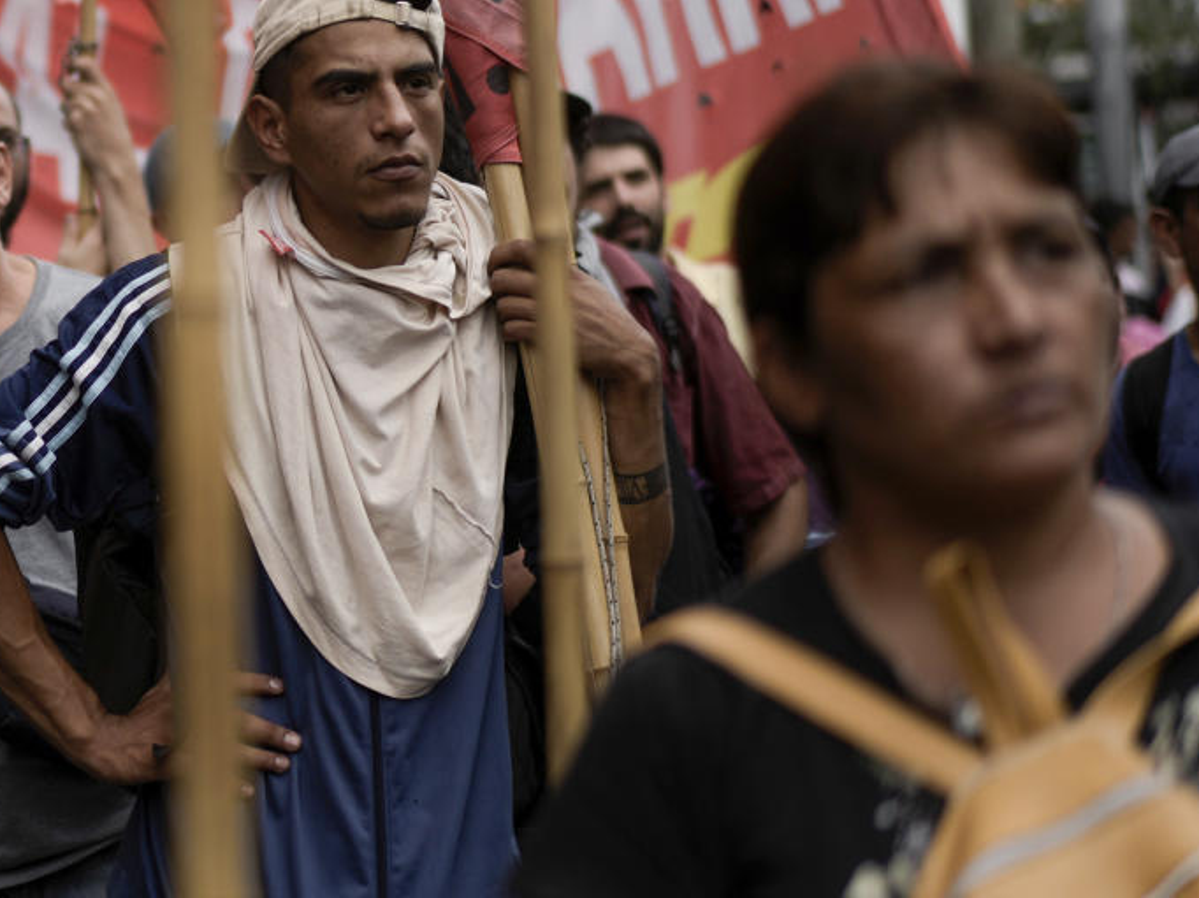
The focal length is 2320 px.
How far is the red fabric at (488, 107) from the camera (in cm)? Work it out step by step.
Endpoints: (449, 28), (485, 166)
Actual size ≈ 18.6 cm
Size in the image = √((485 - 449)² + (166 - 28)²) = 143 px
Distance = focal length × actual size / size in the image = 2320 × 18.6 / 143 = 301.8 cm
